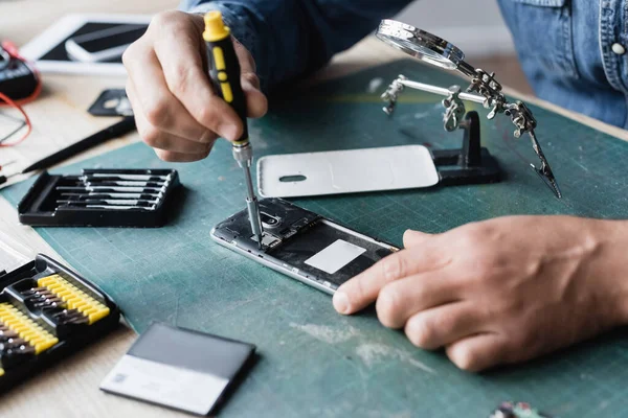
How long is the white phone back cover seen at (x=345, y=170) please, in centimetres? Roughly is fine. 15 cm
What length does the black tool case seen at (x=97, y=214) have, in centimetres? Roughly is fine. 12 cm
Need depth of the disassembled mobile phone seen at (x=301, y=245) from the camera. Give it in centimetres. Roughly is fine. 72 cm
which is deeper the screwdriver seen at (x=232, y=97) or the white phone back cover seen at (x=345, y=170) the white phone back cover
